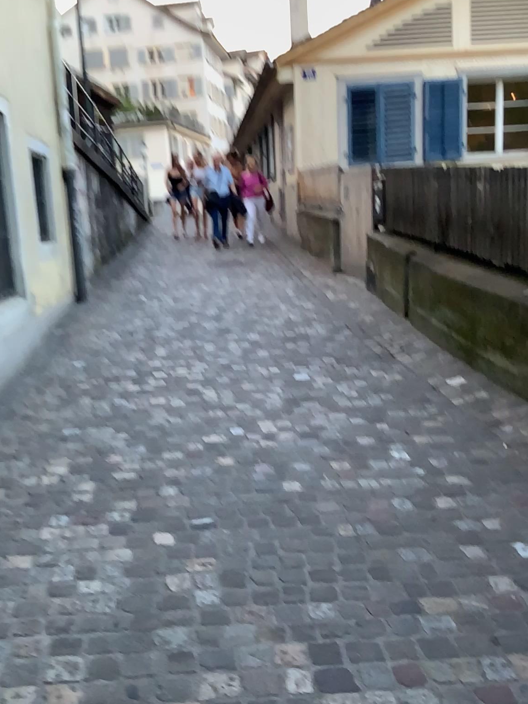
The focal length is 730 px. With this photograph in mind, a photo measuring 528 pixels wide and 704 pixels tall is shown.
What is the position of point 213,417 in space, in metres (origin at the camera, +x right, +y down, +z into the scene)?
(-0.29, 0.37, 4.17)

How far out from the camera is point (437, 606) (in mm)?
2344

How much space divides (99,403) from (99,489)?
130 centimetres

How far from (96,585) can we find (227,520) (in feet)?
2.10

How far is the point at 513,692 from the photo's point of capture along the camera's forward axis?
195cm

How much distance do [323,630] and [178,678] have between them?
47 centimetres

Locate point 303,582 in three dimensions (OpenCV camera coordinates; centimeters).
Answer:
(13, 78, 247)

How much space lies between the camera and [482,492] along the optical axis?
316cm

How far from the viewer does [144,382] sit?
4.88 m

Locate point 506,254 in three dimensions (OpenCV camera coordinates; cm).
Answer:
(147, -59, 450)

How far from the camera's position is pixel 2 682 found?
197 cm

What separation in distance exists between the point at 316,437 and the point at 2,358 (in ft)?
6.78

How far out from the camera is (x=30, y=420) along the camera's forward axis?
4.15 m

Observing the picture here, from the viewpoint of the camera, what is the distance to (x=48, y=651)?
2107mm

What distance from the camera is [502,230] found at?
4.52 meters

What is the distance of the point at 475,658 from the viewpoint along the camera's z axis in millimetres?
2095

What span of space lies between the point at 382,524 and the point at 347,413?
1377mm
